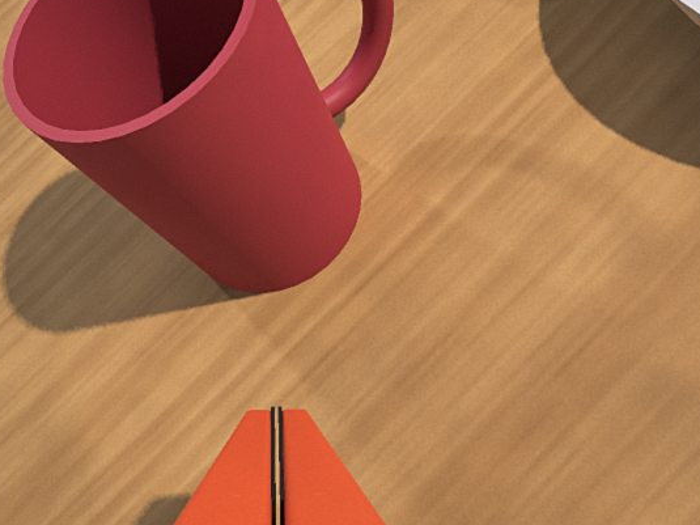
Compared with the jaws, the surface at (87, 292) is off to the left.
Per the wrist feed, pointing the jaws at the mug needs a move up.
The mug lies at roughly 14.9cm from the camera.
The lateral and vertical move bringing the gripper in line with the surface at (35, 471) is 8.4cm left and 7.4cm down.
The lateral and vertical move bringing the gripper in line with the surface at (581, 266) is 9.2cm right and 0.6cm up.
